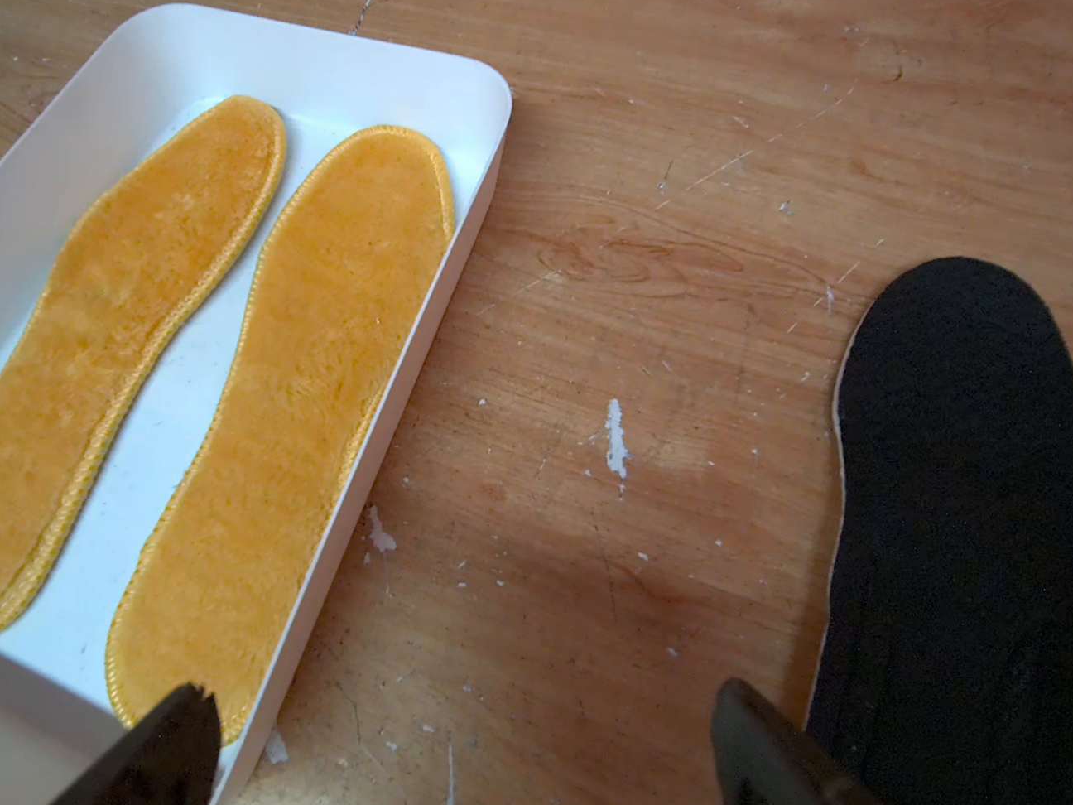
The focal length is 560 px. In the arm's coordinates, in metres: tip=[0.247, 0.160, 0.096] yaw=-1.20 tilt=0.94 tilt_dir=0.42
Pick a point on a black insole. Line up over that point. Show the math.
Black insole: at (959, 664)
Going straight down, the gripper lands at: (478, 709)
Error right in the picture: about 0.141 m
Error up in the picture: about 0.012 m
Picture right, in the arm's axes = (cos(yaw), sin(yaw)) = (cos(-1.20), sin(-1.20)) = (0.362, -0.932)
Picture up, in the arm's axes = (-sin(yaw), cos(yaw)) = (0.932, 0.362)
Move = error right * picture right + error up * picture up = 0.141 * (0.362, -0.932) + 0.012 * (0.932, 0.362) = (0.062, -0.127) m
Target = tip + move = (0.247, 0.160) + (0.062, -0.127) = (0.309, 0.033) m
Length of the move = sqrt(0.062^2 + (-0.127)^2) = 0.141 m
Lined up to begin with (within 0.02 m)? 0.141 >= 0.02, so no
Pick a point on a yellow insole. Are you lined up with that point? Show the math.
Yellow insole: at (158, 239)
Going straight down, the gripper lands at: (478, 709)
Error right in the picture: about -0.134 m
Error up in the picture: about 0.163 m
Picture right, in the arm's axes = (cos(yaw), sin(yaw)) = (cos(-1.20), sin(-1.20)) = (0.362, -0.932)
Picture up, in the arm's axes = (-sin(yaw), cos(yaw)) = (0.932, 0.362)
Move = error right * picture right + error up * picture up = -0.134 * (0.362, -0.932) + 0.163 * (0.932, 0.362) = (0.103, 0.184) m
Target = tip + move = (0.247, 0.160) + (0.103, 0.184) = (0.350, 0.344) m
Length of the move = sqrt(0.103^2 + 0.184^2) = 0.211 m
Lined up (within 0.02 m)? 0.211 >= 0.02, so no
